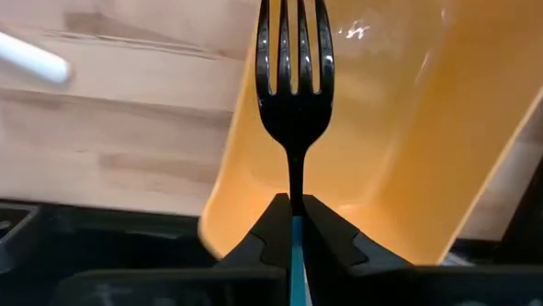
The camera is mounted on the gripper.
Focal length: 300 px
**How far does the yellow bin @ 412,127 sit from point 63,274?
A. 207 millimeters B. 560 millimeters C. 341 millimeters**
C.

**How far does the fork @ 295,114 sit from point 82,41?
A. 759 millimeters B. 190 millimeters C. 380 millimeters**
B.

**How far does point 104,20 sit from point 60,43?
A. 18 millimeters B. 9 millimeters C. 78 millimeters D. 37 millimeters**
D.

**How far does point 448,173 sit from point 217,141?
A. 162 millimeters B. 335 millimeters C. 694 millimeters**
A.

